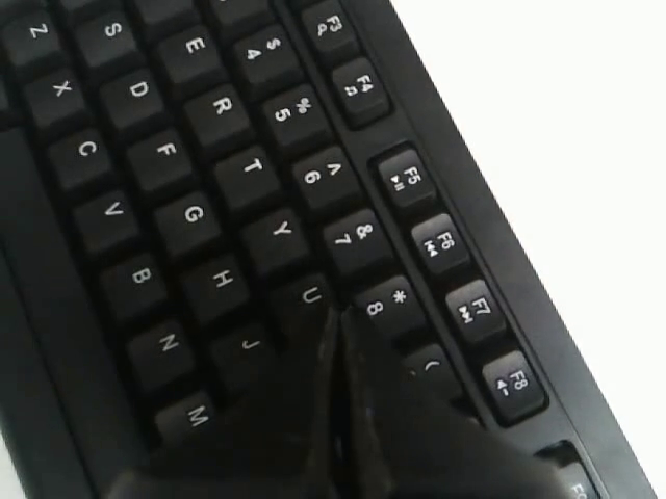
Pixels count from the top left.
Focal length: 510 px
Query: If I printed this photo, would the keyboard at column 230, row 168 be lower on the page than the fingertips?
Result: no
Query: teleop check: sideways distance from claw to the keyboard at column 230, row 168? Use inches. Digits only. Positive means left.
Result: +1.1
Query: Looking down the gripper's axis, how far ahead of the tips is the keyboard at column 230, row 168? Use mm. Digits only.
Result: 31
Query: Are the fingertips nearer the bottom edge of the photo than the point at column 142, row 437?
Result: no
